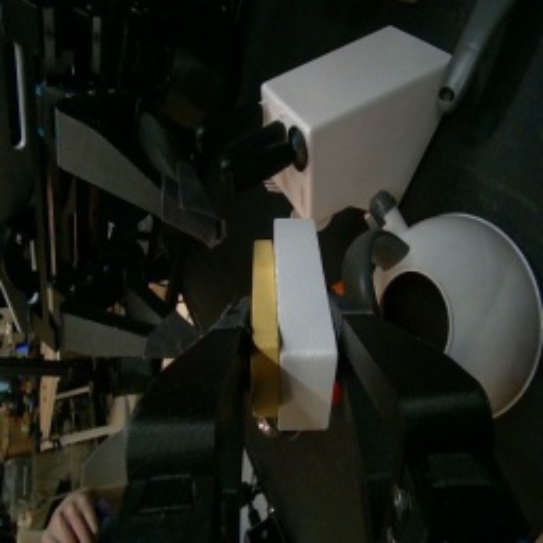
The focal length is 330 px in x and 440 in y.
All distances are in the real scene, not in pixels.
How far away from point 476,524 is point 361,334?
0.046 meters

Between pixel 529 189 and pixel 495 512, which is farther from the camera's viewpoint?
pixel 529 189

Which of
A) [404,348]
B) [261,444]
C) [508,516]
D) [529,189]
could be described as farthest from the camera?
[261,444]

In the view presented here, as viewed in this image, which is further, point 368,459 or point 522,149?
point 522,149

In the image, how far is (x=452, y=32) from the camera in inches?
9.90

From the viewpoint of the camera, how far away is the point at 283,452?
0.469m

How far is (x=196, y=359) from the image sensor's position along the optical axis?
0.093 meters

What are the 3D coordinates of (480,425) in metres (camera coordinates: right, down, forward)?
(0.045, 0.025, 0.071)

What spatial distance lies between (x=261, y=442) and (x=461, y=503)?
47.8 centimetres

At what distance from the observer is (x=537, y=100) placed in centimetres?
21.8

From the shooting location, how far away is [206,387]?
3.17 inches

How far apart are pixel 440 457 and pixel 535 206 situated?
0.213 meters

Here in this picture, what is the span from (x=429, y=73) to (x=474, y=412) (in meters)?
0.209

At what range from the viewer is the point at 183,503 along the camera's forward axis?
0.067 meters

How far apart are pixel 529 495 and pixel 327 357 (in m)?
0.229

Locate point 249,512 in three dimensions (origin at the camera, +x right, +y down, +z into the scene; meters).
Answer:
(-0.033, 0.275, 0.506)

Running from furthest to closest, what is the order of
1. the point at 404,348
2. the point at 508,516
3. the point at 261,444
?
the point at 261,444 → the point at 404,348 → the point at 508,516

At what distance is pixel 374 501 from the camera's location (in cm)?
9.9

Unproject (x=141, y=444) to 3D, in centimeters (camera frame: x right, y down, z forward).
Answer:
(-2.8, 2.7, 7.0)

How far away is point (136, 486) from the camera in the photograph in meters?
0.070

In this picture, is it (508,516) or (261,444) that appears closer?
(508,516)

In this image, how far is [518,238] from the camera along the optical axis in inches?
8.94

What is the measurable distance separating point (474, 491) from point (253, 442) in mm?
497
